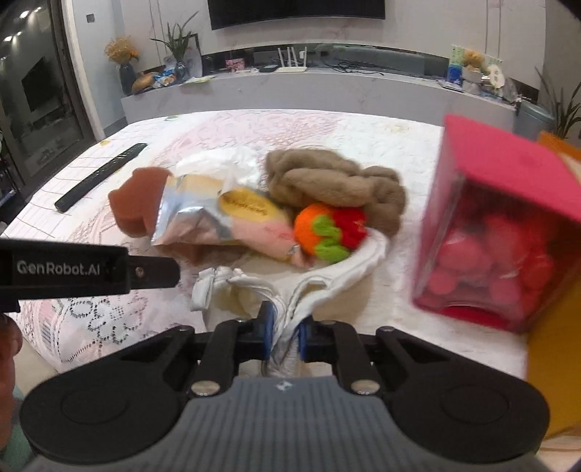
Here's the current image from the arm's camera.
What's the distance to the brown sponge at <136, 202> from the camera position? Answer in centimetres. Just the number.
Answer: 21.8
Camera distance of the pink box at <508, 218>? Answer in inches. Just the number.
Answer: 4.6
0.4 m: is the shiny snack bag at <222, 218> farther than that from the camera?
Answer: no
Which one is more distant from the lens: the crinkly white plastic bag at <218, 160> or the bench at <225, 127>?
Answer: bench
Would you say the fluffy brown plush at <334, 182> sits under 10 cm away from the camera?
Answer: no
